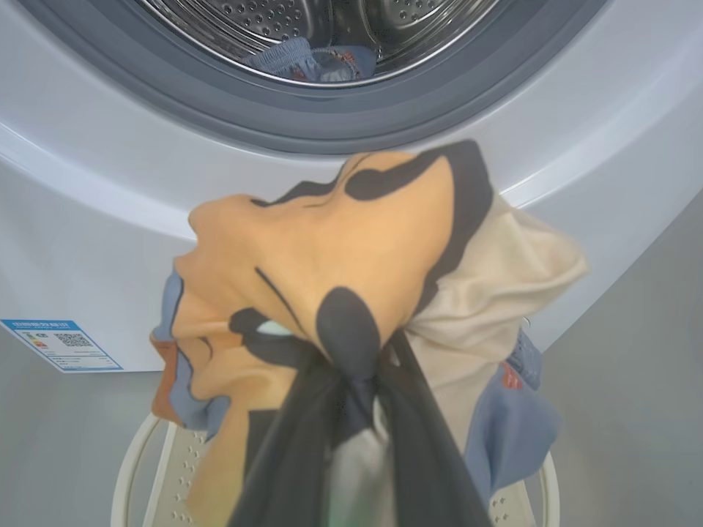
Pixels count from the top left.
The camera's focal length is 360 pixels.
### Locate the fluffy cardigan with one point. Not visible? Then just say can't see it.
can't see it

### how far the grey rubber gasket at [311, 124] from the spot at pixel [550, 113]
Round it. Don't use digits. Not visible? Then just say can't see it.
Fourteen centimetres

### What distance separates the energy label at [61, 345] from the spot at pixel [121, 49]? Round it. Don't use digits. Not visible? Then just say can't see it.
Twenty-nine centimetres

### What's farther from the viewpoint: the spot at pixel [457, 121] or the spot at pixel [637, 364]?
The spot at pixel [637, 364]

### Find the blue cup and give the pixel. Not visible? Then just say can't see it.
can't see it

